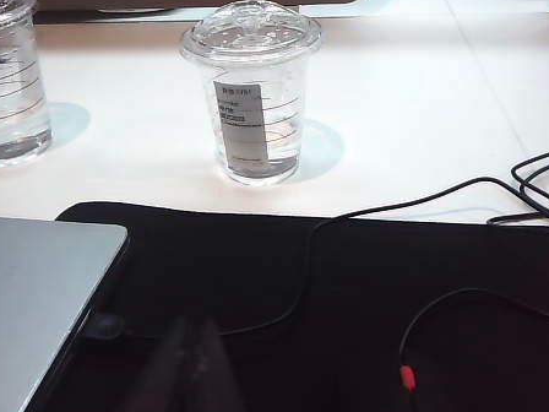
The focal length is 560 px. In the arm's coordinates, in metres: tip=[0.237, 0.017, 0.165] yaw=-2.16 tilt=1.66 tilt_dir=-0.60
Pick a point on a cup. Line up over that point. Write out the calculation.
Cup: pixel (251, 48)
Spot straight below the gripper: below the image
Gap right in the image ≈ 0.003 m
Gap up in the image ≈ 0.260 m
Image right, in the arm's axes = (cos(yaw), sin(yaw)) = (cos(-2.16), sin(-2.16)) = (-0.556, -0.831)
Image up, in the arm's axes = (-sin(yaw), cos(yaw)) = (0.831, -0.556)
Move = gap right × image right + gap up × image up = 0.003 × (-0.556, -0.831) + 0.260 × (0.831, -0.556) = (0.214, -0.147) m
Goal = tip + move = (0.237, 0.017) + (0.214, -0.147) = (0.451, -0.130) m
Distance to move = √(0.214² + (-0.147)²) = 0.260 m
Lined up before moving (within 0.02 m)? 0.260 ≥ 0.02, so no
